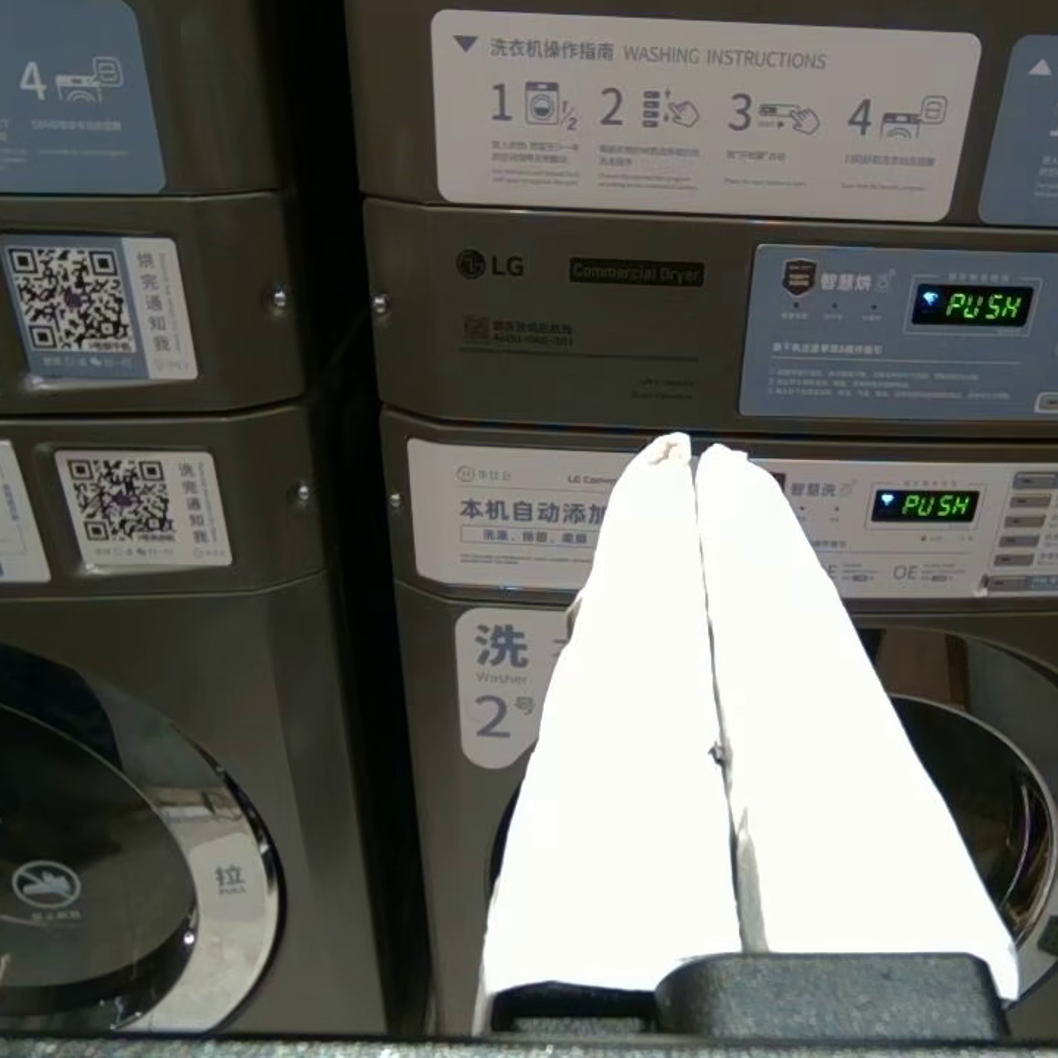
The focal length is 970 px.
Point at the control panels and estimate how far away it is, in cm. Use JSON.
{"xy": [977, 332], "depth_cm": 57.2}
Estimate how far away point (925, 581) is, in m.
0.66
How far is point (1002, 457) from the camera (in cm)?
61.6
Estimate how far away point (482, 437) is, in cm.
60.7
